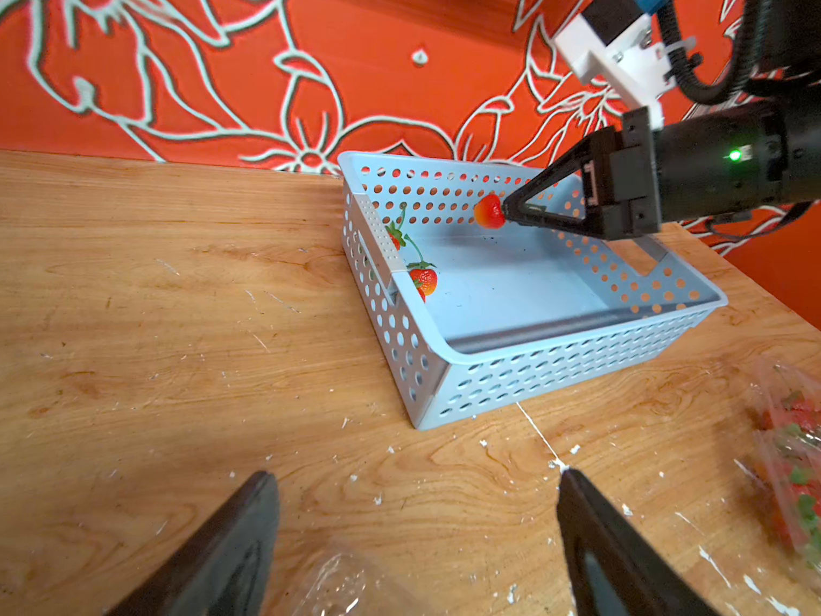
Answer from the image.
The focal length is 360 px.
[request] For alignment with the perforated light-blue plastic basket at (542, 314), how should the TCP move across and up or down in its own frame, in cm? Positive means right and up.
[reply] [+12.2, -9.7]
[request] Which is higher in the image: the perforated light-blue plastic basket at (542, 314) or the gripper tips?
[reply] the perforated light-blue plastic basket at (542, 314)
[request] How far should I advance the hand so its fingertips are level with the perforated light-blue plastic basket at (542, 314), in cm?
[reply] 23.9
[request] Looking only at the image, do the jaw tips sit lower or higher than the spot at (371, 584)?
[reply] higher
